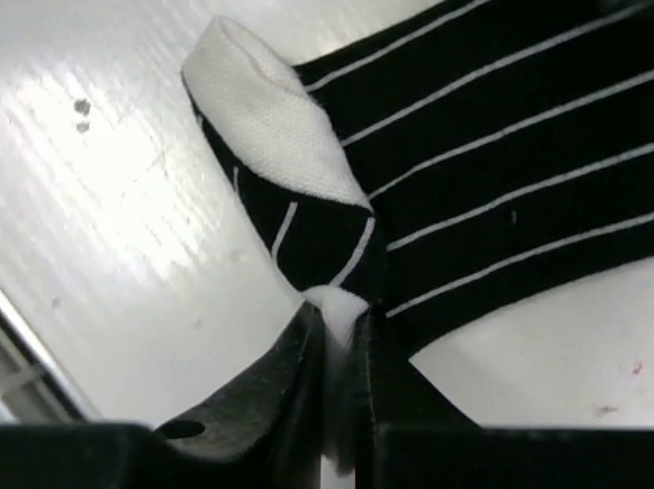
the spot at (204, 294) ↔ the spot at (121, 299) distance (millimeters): 21
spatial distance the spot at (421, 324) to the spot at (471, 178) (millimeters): 40
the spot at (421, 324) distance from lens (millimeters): 160
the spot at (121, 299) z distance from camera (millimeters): 164
